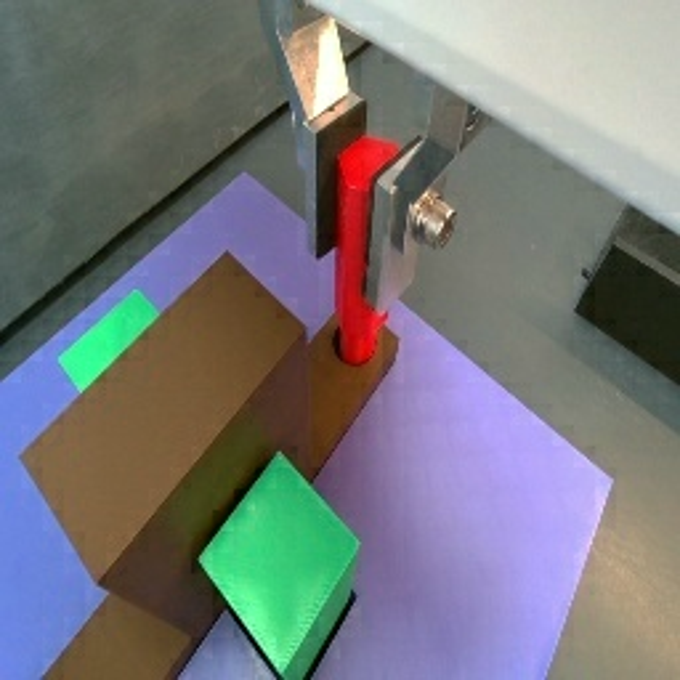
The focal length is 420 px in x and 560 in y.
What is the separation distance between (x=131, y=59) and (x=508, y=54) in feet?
1.036

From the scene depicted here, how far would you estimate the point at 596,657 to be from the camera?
19.4cm

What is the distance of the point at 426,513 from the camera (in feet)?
0.549

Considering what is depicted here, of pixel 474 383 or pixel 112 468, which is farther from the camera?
pixel 474 383

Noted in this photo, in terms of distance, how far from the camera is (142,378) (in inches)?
3.95

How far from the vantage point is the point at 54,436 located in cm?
9.3

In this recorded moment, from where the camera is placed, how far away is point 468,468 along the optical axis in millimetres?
176

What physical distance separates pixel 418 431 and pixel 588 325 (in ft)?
0.564

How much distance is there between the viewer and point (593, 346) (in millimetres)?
273

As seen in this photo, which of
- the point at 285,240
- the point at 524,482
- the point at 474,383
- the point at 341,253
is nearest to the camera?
the point at 341,253

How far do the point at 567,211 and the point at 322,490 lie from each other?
0.916ft

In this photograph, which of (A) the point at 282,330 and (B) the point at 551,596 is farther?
(B) the point at 551,596

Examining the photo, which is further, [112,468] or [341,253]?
[341,253]

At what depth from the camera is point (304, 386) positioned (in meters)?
0.121

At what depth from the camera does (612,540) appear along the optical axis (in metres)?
0.218

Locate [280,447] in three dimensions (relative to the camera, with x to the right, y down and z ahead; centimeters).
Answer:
(-1.6, 2.4, 12.6)

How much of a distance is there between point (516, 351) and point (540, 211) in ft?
0.370

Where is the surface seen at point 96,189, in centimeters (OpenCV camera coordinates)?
(-16.4, -8.0, 28.7)

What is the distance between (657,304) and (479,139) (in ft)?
0.594

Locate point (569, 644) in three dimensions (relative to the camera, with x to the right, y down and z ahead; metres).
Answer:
(0.113, 0.108, 0.196)

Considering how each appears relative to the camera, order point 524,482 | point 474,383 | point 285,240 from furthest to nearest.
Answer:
1. point 285,240
2. point 474,383
3. point 524,482

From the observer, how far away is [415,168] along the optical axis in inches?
4.37
